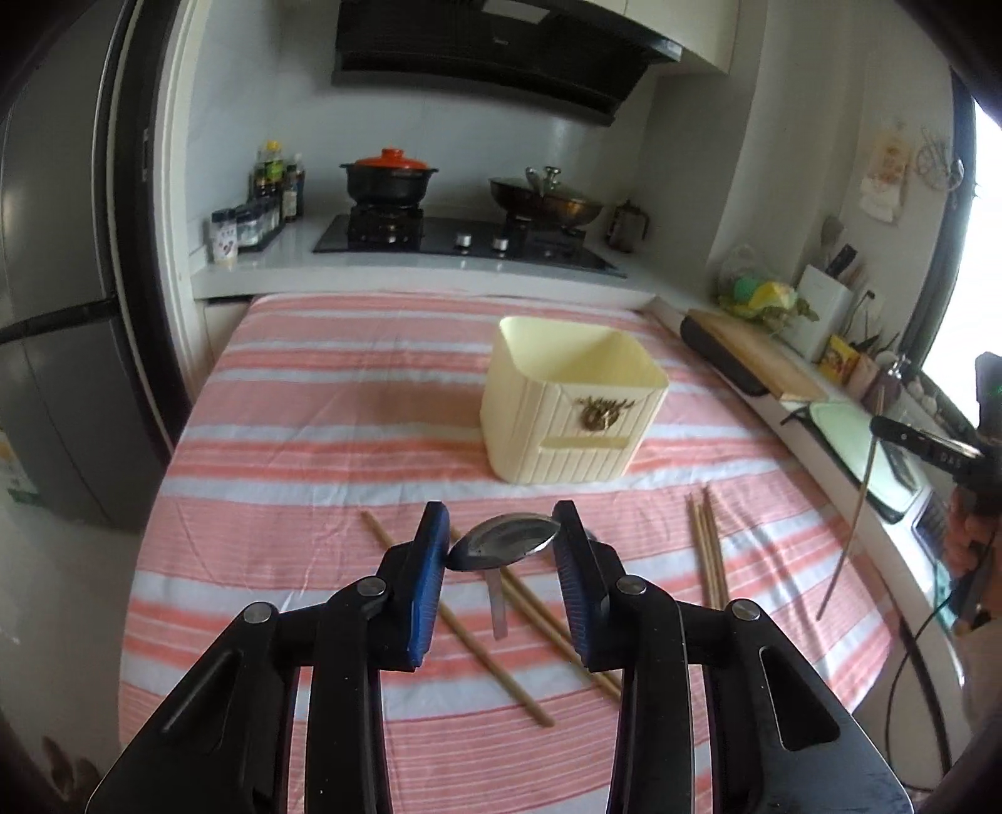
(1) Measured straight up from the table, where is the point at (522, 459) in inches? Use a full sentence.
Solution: Relative to the table, the height of the point at (522, 459) is 1.3 in.
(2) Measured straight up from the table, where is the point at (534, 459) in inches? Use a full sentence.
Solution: Measured up from the table, the point at (534, 459) is at 1.3 in.
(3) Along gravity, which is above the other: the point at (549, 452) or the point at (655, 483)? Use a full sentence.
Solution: Of the point at (549, 452) and the point at (655, 483), the point at (549, 452) is higher.
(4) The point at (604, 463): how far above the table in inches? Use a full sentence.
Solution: Relative to the table, the height of the point at (604, 463) is 1.1 in.
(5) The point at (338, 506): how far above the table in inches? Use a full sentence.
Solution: Relative to the table, the height of the point at (338, 506) is 0.0 in.
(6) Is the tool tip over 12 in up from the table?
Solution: no
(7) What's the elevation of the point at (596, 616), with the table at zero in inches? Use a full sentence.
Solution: The point at (596, 616) is 8.5 in above the table.
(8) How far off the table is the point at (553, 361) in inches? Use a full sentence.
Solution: Measured up from the table, the point at (553, 361) is at 2.9 in.
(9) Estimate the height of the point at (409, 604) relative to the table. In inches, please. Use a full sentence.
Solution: The point at (409, 604) is 8.1 in above the table.
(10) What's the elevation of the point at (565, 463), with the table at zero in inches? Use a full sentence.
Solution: Measured up from the table, the point at (565, 463) is at 1.1 in.
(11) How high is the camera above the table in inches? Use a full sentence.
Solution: The lens's height over the table is 11.2 in.
